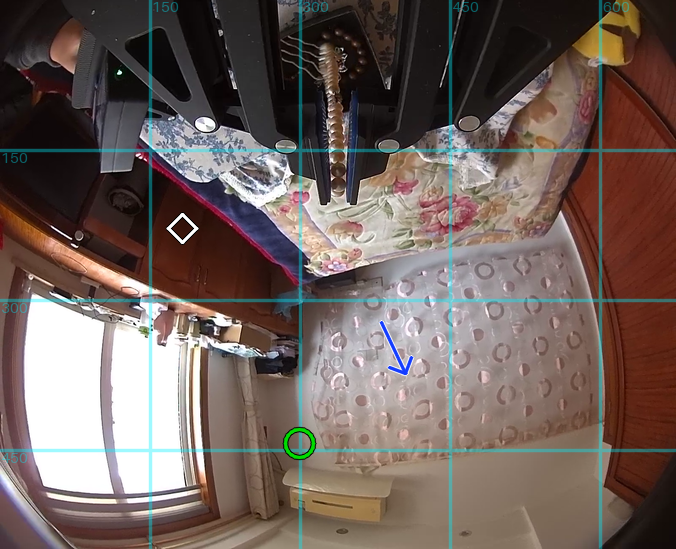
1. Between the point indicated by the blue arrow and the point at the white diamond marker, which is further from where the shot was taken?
point indicated by the blue arrow
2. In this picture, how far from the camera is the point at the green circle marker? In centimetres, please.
185
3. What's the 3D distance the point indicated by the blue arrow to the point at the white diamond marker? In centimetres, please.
181
